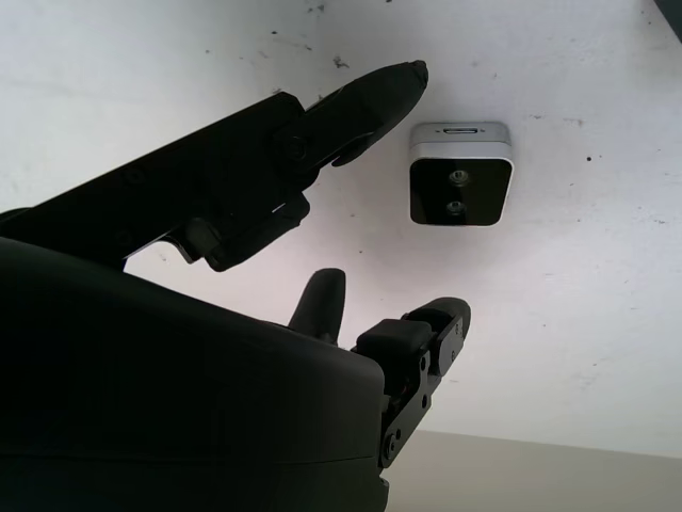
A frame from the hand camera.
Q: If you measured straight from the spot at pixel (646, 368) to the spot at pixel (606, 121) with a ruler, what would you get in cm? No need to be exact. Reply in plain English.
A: Measured point to point, the spot at pixel (646, 368) and the spot at pixel (606, 121) are 28 cm apart.
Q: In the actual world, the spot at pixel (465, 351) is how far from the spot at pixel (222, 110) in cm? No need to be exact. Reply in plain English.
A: The Euclidean distance from the spot at pixel (465, 351) to the spot at pixel (222, 110) measures 29 cm.
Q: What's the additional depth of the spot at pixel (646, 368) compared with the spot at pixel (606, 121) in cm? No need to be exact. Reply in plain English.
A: The difference in camera distance, the spot at pixel (646, 368) minus the spot at pixel (606, 121), is 18 cm.
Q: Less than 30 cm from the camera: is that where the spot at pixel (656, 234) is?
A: yes
